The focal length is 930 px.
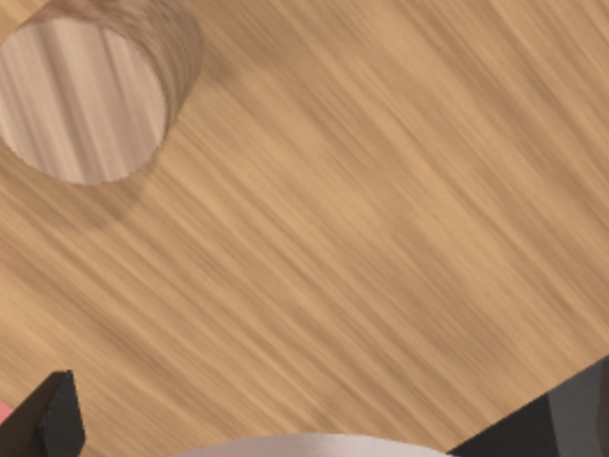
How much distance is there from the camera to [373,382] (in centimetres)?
34.2

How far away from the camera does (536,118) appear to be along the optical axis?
0.283m

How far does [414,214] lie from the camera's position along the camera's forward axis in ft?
1.000

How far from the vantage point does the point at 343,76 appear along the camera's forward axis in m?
0.283

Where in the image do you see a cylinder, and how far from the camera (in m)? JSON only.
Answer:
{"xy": [95, 76], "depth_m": 0.237}

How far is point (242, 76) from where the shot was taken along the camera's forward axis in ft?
0.940

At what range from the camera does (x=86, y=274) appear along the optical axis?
1.081ft

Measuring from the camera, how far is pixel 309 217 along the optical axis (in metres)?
0.309

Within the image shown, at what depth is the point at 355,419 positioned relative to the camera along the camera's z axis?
35.1 centimetres
